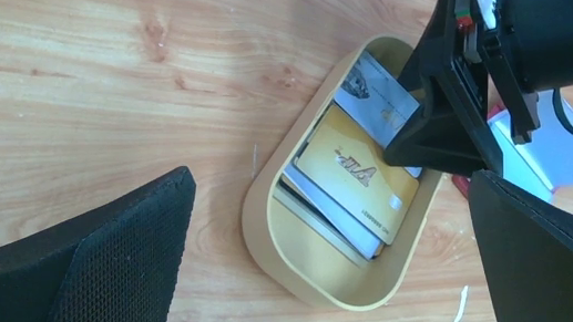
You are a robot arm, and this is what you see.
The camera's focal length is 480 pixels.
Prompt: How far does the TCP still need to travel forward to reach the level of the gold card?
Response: 87 mm in the pointing direction.

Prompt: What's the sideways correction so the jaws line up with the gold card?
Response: That's 25 mm to the right.

